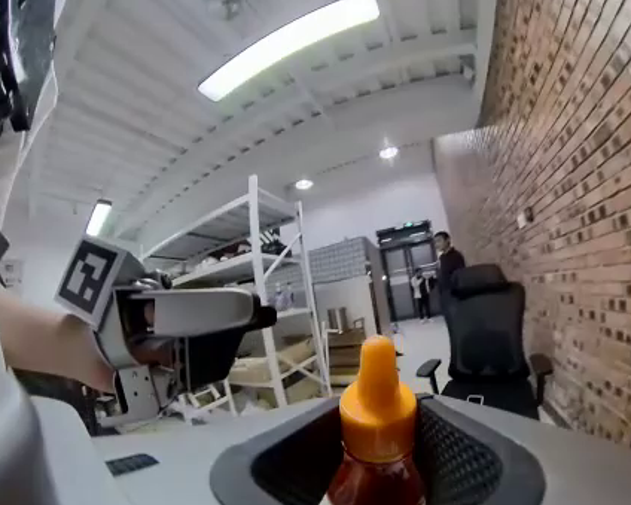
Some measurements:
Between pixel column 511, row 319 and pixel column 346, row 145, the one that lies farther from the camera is pixel column 346, row 145.
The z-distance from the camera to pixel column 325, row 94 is 1.78 m.
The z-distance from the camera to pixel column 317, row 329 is 1.86 m.
